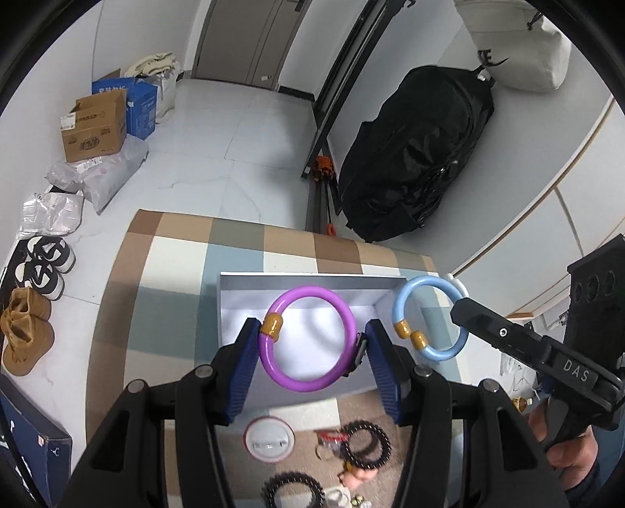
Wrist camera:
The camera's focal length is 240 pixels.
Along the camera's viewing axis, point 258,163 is 1073 millimetres out.
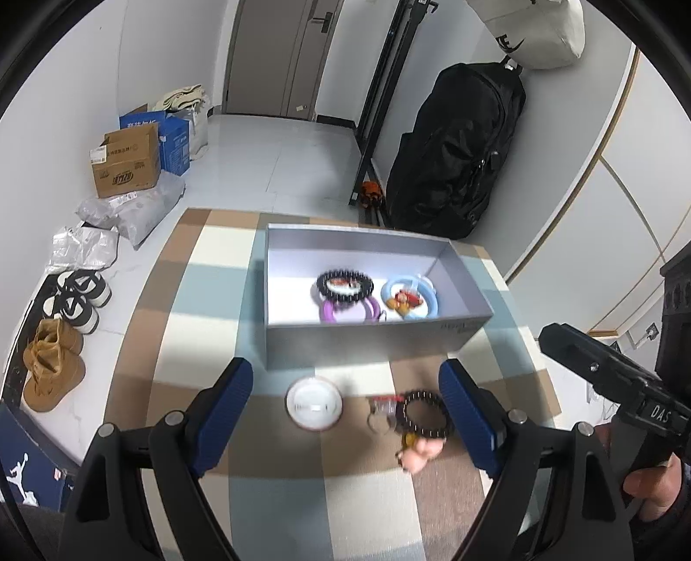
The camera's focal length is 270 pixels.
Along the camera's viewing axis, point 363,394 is 195 millimetres out.
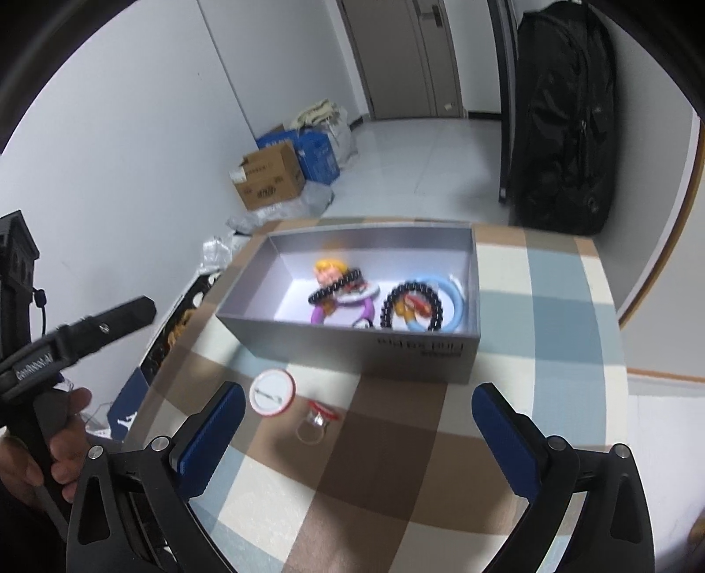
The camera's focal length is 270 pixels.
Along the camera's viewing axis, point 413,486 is 139 millimetres out.
